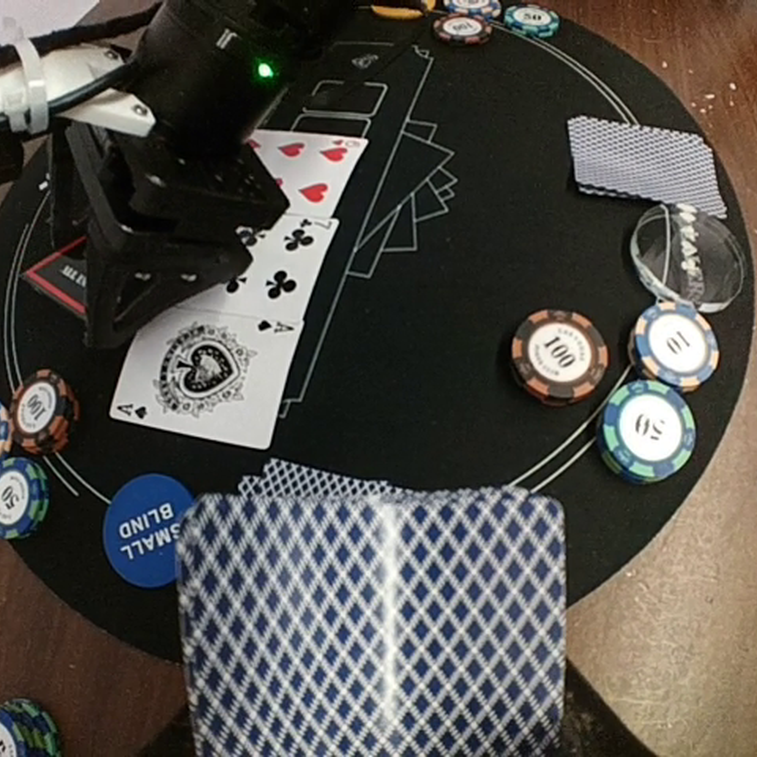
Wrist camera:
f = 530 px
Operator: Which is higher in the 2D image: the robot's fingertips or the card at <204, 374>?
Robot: The card at <204, 374>.
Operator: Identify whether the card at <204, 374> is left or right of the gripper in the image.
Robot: Left.
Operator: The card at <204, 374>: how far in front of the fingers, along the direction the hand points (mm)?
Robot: ~147 millimetres.
